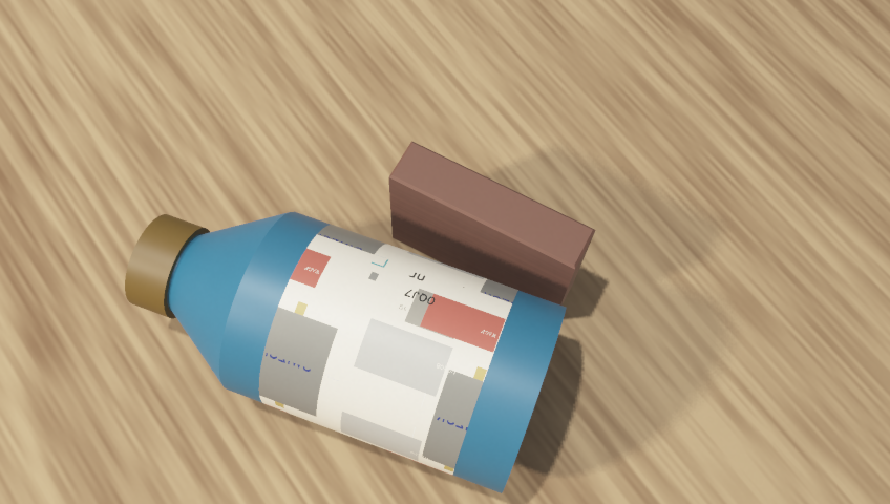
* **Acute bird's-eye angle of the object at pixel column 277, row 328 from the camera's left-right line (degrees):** 20
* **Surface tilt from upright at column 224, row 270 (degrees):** 57
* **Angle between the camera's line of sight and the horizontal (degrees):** 67
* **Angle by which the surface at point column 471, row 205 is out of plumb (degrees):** 90
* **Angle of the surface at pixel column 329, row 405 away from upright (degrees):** 27
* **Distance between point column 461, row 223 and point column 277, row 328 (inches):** 3
